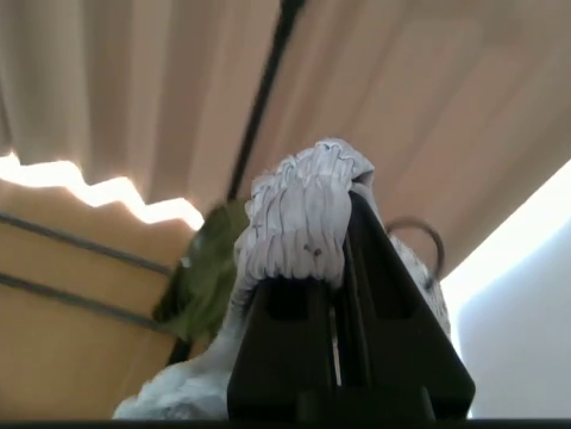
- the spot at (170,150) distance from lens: 108 centimeters
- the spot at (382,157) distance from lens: 103 centimeters
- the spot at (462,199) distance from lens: 106 centimeters
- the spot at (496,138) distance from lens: 95 centimeters
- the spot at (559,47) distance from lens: 79 centimeters
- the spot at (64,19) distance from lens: 87 centimeters
